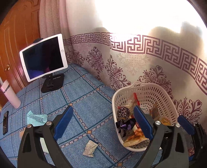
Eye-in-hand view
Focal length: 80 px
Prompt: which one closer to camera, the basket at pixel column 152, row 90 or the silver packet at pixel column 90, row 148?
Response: The silver packet

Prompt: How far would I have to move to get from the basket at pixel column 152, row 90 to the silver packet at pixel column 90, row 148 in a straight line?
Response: About 24.1 centimetres

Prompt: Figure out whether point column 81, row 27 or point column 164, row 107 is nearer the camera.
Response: Point column 164, row 107

